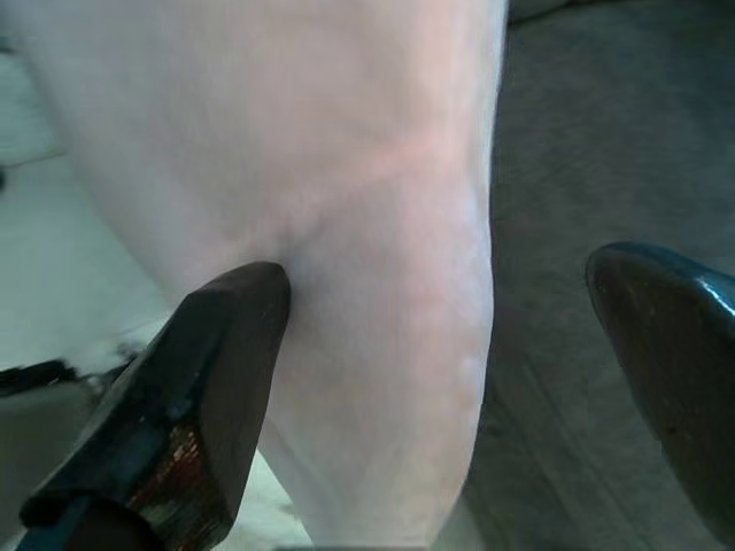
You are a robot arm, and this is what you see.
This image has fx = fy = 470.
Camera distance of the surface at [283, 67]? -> around 8.8 cm
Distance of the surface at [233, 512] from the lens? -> around 7.0 cm
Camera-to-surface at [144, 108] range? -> around 9.9 cm
